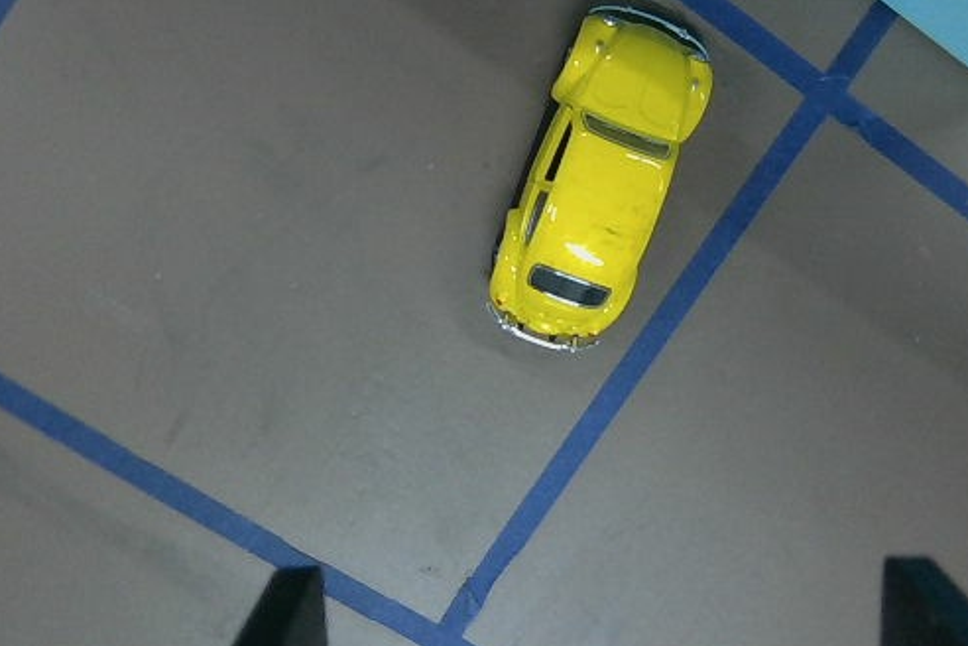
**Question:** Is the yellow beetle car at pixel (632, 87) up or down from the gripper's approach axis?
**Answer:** up

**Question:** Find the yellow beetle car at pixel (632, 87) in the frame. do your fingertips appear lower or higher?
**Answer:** lower

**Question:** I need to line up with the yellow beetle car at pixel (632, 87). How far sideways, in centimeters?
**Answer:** right 2.0

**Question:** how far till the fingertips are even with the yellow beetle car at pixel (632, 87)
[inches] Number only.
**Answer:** 5.3

